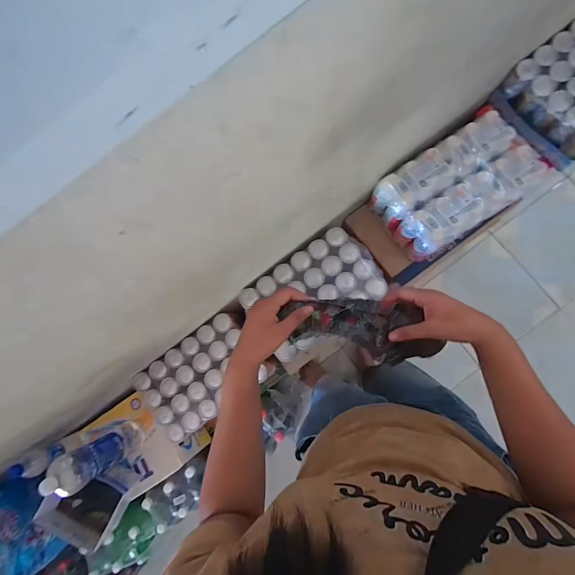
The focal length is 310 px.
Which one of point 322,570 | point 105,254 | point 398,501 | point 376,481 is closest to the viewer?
point 322,570

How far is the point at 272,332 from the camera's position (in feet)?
1.468

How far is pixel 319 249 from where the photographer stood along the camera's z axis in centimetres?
84.5

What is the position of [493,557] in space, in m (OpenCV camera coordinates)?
(0.128, 0.168, 0.196)

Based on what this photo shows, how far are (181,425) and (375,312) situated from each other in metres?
0.693

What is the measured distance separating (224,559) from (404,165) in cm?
81.8

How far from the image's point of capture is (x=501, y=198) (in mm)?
758

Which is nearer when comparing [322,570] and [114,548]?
[322,570]

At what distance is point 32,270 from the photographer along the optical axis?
0.305 m

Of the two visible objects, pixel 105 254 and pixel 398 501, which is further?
pixel 105 254

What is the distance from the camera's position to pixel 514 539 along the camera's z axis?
206mm

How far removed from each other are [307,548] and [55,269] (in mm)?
345

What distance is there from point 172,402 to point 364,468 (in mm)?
715

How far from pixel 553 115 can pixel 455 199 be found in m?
0.277

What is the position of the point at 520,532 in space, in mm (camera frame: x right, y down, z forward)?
(156, 165, 211)

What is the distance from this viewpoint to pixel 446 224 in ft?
2.453

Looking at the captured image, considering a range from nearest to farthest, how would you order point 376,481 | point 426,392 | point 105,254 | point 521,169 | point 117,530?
point 376,481 → point 105,254 → point 426,392 → point 521,169 → point 117,530

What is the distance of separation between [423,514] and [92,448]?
0.809 meters

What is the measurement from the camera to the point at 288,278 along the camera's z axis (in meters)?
0.854

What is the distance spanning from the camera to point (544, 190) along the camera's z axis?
4.421 feet

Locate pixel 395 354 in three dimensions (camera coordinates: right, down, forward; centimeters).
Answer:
(16.5, 10.2, 48.2)

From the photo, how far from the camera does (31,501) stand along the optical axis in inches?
33.53

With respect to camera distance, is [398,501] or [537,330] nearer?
[398,501]
